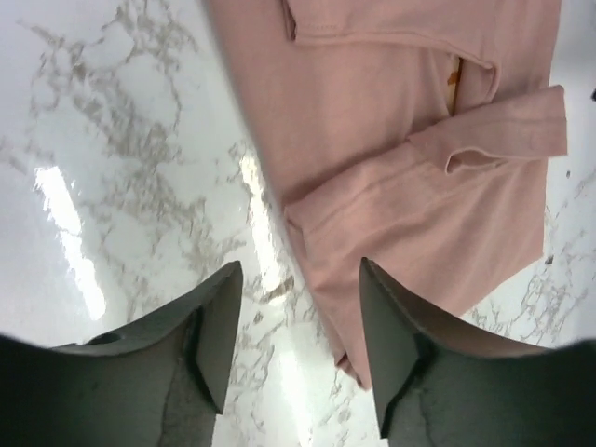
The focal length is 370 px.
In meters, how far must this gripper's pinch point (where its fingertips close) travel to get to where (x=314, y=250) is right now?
0.054

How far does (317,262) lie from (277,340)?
6.7cm

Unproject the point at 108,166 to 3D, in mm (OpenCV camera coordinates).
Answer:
(-92, -28, 171)

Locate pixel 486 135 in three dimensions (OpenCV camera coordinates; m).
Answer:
(0.110, -0.054, 0.218)

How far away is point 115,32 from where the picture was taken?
0.157 metres

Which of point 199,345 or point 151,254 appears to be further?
point 151,254

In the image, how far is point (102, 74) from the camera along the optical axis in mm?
160

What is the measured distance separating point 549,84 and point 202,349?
0.323 m

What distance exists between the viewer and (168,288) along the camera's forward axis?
0.199m

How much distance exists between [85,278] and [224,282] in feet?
0.341

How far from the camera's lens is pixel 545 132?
245mm

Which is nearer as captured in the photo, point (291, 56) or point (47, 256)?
point (47, 256)

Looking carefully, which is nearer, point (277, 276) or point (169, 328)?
point (169, 328)

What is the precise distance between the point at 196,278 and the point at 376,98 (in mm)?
151

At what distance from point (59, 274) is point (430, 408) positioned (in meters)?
0.177

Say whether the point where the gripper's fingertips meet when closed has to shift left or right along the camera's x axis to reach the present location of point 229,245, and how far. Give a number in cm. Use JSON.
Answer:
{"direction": "left", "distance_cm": 4.0}

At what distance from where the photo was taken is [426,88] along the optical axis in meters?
0.221

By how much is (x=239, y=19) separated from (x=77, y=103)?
8.5 cm

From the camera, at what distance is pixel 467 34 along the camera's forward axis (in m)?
0.216

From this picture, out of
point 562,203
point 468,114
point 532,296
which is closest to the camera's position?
point 468,114

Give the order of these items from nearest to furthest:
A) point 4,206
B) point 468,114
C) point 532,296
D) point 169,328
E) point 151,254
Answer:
point 169,328 < point 4,206 < point 151,254 < point 468,114 < point 532,296

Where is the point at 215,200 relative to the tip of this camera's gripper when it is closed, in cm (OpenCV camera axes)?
(-4.6, -3.2, 4.8)

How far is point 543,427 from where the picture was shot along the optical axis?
0.139 ft

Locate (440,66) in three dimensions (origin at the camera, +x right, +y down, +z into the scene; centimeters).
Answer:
(8.3, -9.6, 22.1)

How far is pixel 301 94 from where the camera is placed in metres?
0.201

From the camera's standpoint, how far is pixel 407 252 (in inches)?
9.46

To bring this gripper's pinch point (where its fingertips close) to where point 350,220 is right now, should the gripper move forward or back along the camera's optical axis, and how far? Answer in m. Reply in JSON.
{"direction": "forward", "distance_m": 0.059}
